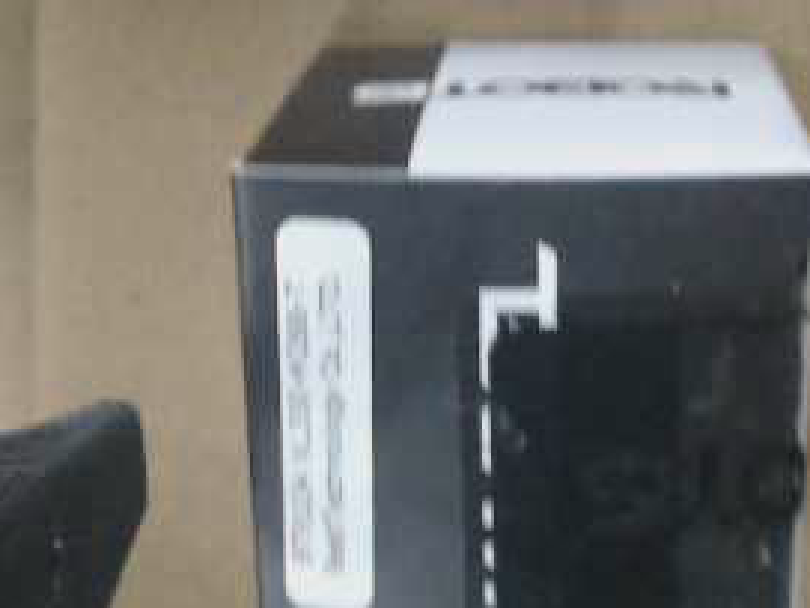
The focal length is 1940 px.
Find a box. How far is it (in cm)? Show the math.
Position in the image: (528, 260)
Edge pixels: (251, 421), (805, 421)
Size in pixels = 805 - 251 = 554 px
Real size ≈ 4.6 cm
Distance from the camera = focal length * real size / size in pixels = 1940 * 4.6 / 554 = 16.1 cm
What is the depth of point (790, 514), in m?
0.162
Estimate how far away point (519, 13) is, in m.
0.201
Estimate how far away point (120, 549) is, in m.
0.151
